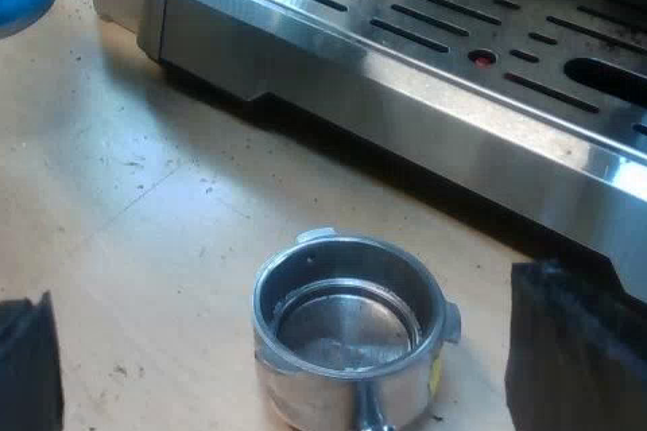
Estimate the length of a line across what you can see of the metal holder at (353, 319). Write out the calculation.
Physical size ≈ 6.7 cm
Opposite edges: (302, 430), (387, 244)
Size in the image = √((387 - 302)² + (430 - 244)²) = 205 px
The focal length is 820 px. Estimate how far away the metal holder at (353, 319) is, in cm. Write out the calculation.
Depth = focal length × physical size / size in the image = 820 × 6.7 / 205 = 26.8 cm
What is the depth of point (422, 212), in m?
0.335
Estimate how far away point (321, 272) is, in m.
0.281
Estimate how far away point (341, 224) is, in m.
0.331
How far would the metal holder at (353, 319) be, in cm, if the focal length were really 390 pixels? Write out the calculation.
Depth = focal length × physical size / size in the image = 390 × 6.7 / 205 = 12.7 cm
